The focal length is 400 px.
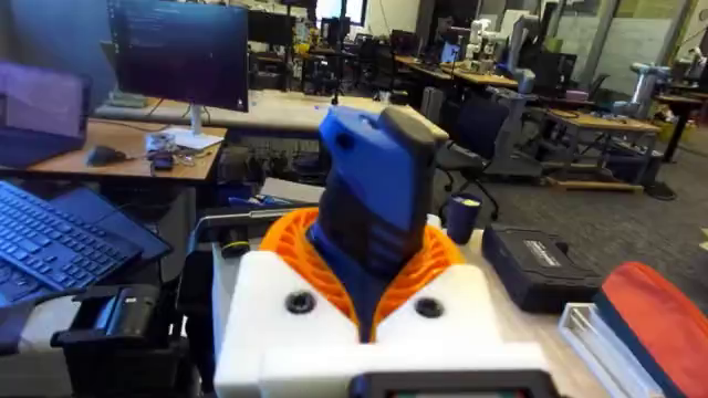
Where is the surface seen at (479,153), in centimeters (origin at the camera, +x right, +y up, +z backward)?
(84.2, 27.8, -282.5)

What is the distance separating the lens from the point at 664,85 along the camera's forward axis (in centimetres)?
421.1

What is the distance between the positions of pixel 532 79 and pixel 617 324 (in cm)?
372.4

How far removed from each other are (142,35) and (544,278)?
1.547 m

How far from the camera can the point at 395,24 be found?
5.478m

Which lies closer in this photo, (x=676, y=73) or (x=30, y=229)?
(x=30, y=229)

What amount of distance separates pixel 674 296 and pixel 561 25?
528.4cm

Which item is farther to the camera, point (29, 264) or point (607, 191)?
point (607, 191)

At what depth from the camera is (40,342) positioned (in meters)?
0.290

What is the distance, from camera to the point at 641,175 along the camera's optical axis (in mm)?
4419

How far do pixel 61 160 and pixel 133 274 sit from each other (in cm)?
81.8

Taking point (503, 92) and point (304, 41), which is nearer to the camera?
point (503, 92)

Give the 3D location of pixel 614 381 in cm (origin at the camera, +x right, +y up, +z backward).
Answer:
(36.2, -26.8, -57.1)

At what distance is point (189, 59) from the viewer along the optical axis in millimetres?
1477

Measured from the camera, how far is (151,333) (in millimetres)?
313

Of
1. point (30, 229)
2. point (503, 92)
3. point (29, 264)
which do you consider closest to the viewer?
point (29, 264)

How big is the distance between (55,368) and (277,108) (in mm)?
2007

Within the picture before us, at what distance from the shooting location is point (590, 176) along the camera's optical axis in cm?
442.0

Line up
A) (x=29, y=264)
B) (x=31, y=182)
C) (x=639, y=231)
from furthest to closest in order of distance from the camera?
(x=639, y=231)
(x=31, y=182)
(x=29, y=264)

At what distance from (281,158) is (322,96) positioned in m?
0.546

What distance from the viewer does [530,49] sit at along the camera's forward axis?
4.212 meters

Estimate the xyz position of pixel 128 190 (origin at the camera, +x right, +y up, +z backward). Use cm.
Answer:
(-68.7, 0.7, -120.8)

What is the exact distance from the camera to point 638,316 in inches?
22.86
